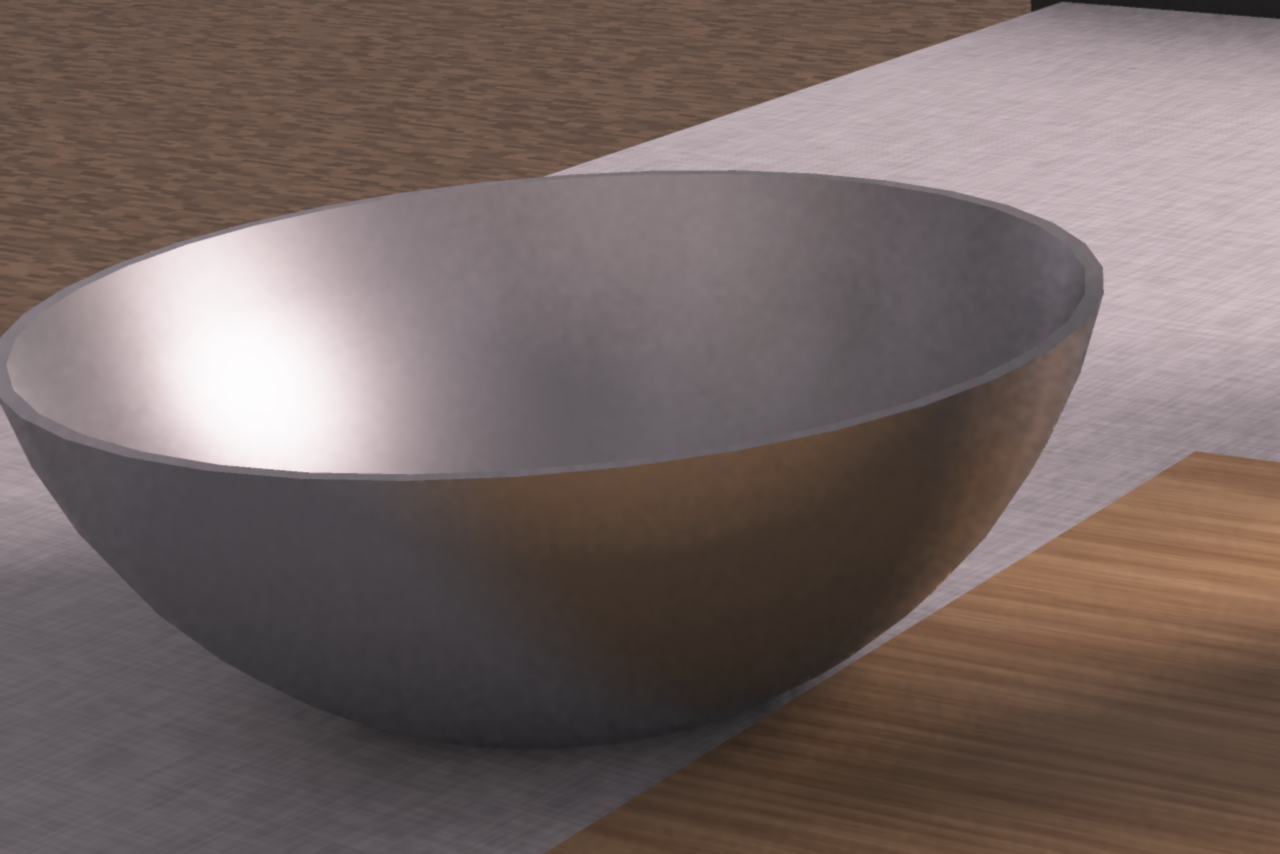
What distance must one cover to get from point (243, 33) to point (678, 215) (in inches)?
170.99

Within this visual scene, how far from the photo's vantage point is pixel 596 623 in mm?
549

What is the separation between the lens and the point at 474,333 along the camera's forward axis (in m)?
0.70

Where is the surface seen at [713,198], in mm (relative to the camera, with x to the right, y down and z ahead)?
(14, -43, 697)

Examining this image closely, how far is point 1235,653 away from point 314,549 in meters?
0.16

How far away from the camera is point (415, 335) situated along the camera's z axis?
69.6 centimetres

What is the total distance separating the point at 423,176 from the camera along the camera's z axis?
4.09m

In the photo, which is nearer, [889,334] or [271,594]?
[271,594]

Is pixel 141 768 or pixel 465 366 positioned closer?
pixel 141 768

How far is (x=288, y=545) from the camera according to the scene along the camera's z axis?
1.788ft

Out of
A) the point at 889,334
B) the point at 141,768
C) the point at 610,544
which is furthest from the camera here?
the point at 889,334

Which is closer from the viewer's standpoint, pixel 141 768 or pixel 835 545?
pixel 835 545

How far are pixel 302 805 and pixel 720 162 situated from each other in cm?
42.7

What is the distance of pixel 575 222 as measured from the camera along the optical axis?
70.3 centimetres

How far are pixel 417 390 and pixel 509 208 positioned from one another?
0.04m

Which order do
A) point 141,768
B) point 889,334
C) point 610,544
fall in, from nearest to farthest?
point 610,544 → point 141,768 → point 889,334

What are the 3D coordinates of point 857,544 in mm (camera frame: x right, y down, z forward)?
(33, 18, 556)

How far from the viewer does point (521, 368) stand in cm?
69.8

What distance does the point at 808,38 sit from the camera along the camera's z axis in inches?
183.61

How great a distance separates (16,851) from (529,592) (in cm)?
9.7

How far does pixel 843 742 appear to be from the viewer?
59.0cm

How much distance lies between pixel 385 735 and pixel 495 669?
5.8 centimetres

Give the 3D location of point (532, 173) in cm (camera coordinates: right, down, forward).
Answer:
(-11.8, -27.9, 406.8)
